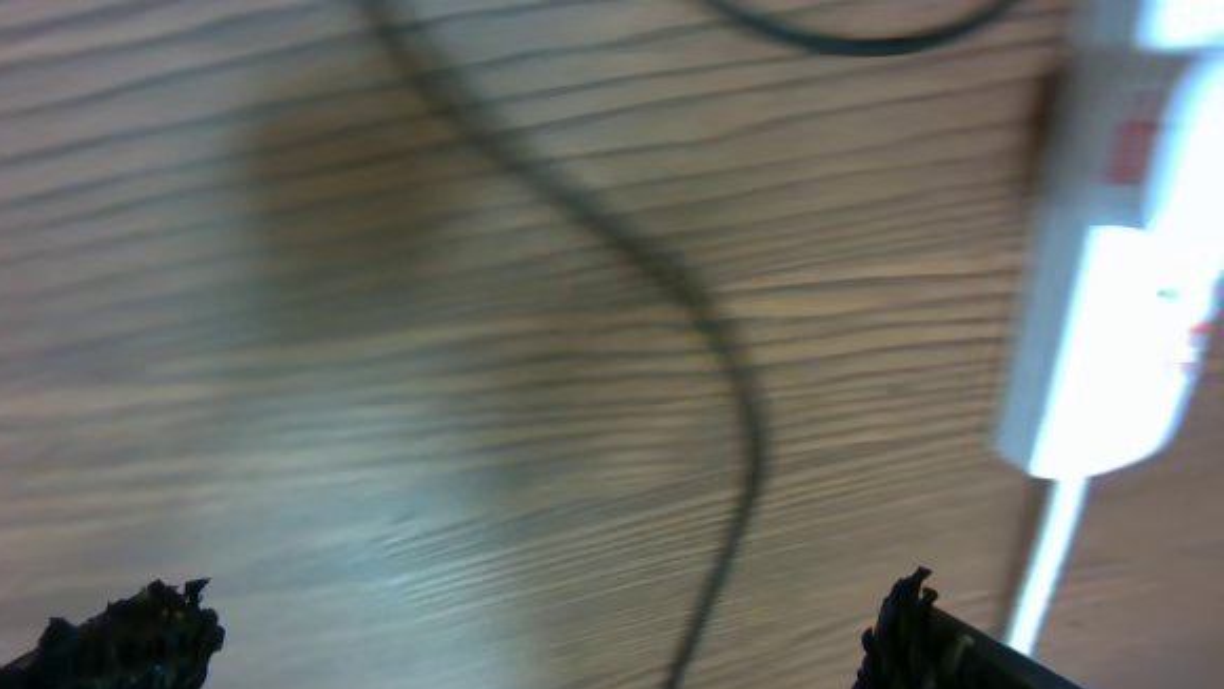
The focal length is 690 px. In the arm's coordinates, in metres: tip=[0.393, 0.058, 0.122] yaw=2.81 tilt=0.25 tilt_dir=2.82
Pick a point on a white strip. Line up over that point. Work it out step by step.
White strip: pixel (1067, 491)
Spot straight below the gripper: (440, 320)
Error right in the image ≈ 0.267 m
Error up in the image ≈ -0.096 m
Image right, in the arm's axes = (cos(yaw), sin(yaw)) = (cos(2.81), sin(2.81)) = (-0.946, 0.326)
Image up, in the arm's axes = (-sin(yaw), cos(yaw)) = (-0.326, -0.946)
Move = error right · image right + error up · image up = 0.267 · (-0.946, 0.326) + (-0.096) · (-0.326, -0.946) = (-0.221, 0.178) m
New position = tip + move = (0.393, 0.058) + (-0.221, 0.178) = (0.172, 0.236) m
Length of the move = √((-0.221)² + 0.178²) = 0.284 m
Already lined up (within 0.02 m)? 0.284 ≥ 0.02, so no
